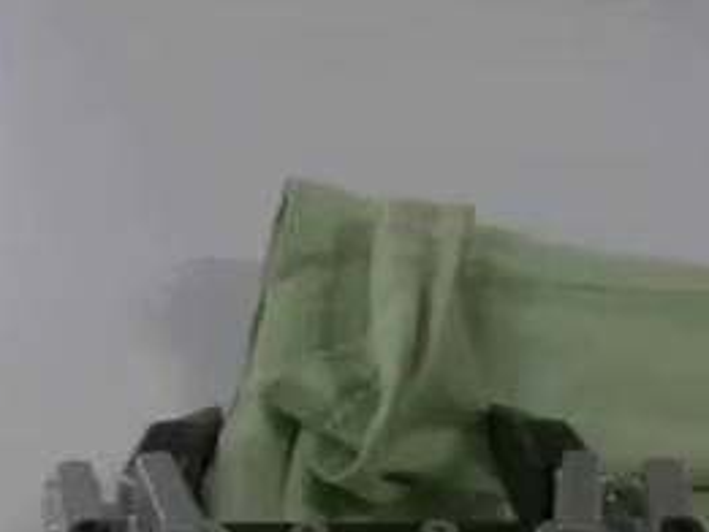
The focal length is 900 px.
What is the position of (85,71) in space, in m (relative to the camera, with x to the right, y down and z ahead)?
(-0.107, -0.077, 0.346)

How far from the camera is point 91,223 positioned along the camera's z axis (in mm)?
275

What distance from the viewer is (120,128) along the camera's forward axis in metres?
0.317

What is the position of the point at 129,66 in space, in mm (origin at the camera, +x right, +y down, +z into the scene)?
(-91, -81, 352)

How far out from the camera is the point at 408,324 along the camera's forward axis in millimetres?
238

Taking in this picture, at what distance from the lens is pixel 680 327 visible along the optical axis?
251mm

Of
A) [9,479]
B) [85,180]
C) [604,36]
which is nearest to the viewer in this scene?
[9,479]

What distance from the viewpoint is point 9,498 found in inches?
7.79

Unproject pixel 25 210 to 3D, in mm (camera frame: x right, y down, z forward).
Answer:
(-104, -18, 277)

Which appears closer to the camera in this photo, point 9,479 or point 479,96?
point 9,479

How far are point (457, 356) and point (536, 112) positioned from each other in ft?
0.449

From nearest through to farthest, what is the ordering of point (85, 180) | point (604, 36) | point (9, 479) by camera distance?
1. point (9, 479)
2. point (85, 180)
3. point (604, 36)

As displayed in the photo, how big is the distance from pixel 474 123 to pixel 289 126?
0.230 ft

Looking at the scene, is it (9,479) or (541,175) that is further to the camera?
(541,175)

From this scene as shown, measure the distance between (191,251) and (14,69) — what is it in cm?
13.5

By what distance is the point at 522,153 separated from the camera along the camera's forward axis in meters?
0.326

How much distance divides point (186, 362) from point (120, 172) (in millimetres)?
92

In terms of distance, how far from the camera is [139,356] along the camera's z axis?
23.4 centimetres

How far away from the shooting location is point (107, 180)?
29.3 centimetres

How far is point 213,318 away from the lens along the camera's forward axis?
9.71 inches

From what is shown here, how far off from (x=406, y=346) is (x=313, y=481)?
42 millimetres

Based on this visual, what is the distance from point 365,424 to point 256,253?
6.5 centimetres

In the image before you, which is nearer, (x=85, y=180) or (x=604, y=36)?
(x=85, y=180)
